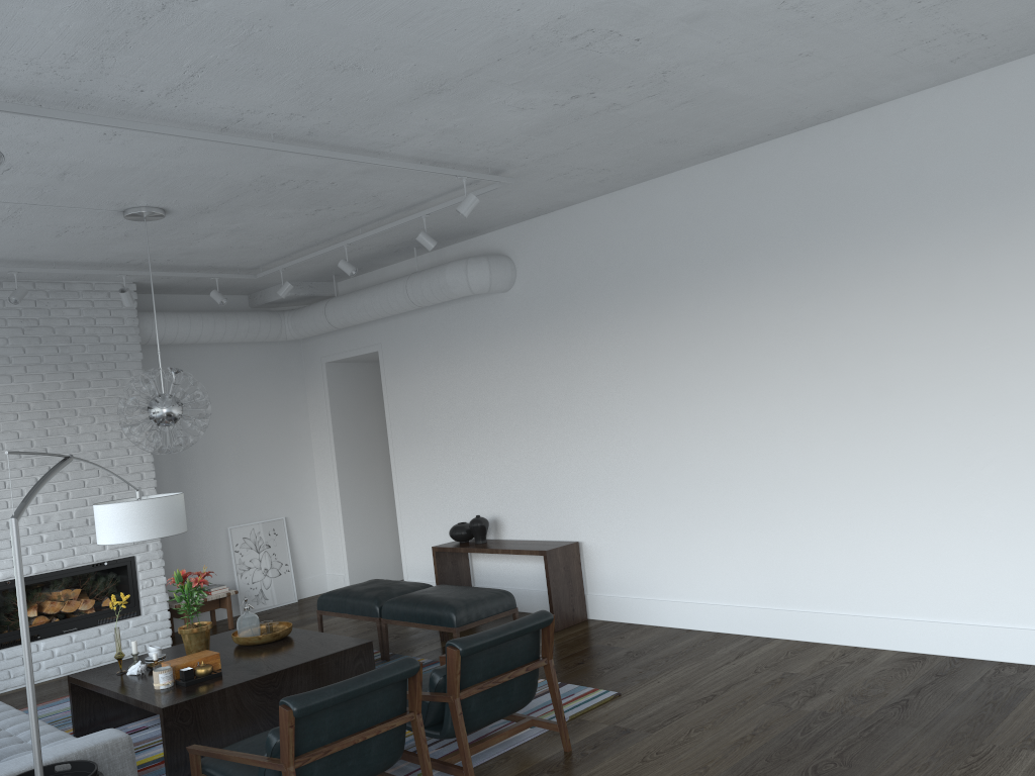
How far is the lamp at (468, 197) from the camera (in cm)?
545.1
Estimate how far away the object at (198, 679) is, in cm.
500.0
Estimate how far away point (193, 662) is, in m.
5.104
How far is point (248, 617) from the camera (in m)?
5.730
